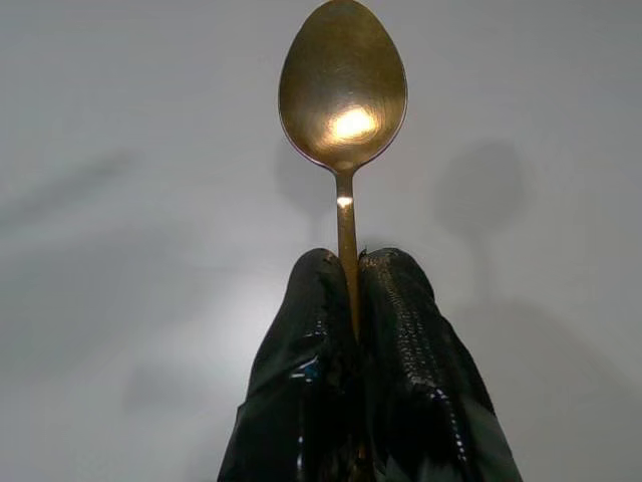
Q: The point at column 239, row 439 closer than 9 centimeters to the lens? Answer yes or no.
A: yes
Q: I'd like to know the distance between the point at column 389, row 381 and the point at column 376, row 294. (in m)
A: 0.020 meters
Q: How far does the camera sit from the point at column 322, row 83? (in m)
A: 0.120 meters
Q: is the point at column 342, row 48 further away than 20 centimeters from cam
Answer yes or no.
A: no
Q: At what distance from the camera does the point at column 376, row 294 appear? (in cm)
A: 8.1 centimeters
